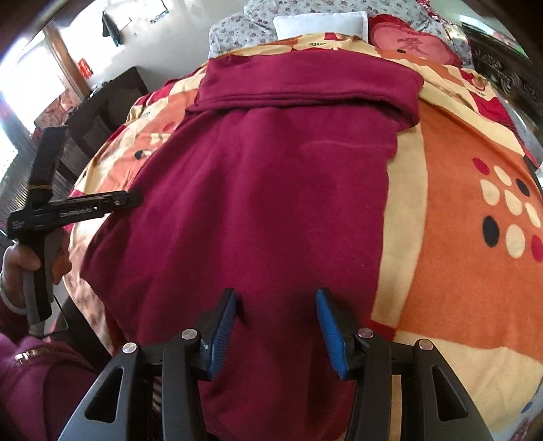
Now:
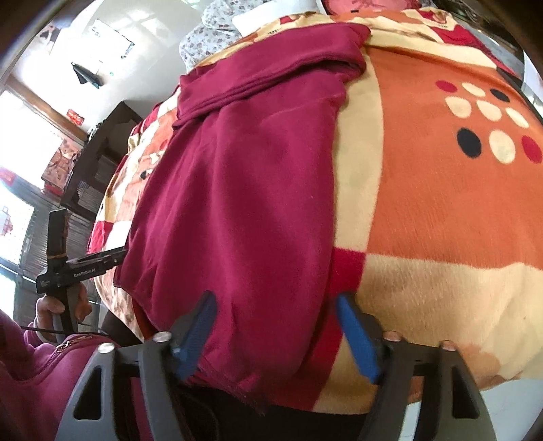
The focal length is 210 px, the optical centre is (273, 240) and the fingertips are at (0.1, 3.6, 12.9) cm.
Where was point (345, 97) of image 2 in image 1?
[396, 150]
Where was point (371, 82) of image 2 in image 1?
[416, 140]
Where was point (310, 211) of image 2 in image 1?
[354, 276]
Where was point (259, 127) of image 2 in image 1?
[299, 150]
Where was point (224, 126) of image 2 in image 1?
[253, 131]
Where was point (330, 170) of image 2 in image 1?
[380, 234]
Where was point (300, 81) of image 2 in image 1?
[351, 114]
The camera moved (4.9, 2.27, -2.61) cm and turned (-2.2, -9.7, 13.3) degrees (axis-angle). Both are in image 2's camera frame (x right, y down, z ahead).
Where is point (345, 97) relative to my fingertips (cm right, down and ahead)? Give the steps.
Same point in image 1: (396, 150)
Lens distortion: too large to triangulate
Depth by eye ≈ 16.9 cm
Right of the camera ≈ 7.5 cm
Down from the camera ≈ -14.8 cm
From the fingertips = (right, down, depth) − fingertips = (7.5, -14.8, 16.9) − (0.1, 3.6, 12.9) = (7.4, -18.4, 4.0) cm
Between the fingers? no
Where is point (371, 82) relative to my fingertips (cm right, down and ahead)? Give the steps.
Same point in image 1: (416, 140)
Lens distortion: too large to triangulate
Depth by eye ≈ 17.6 cm
Right of the camera ≈ 11.7 cm
Down from the camera ≈ -18.8 cm
From the fingertips = (right, down, depth) − fingertips = (11.7, -18.8, 17.6) − (0.1, 3.6, 12.9) = (11.6, -22.4, 4.7) cm
Between the fingers? no
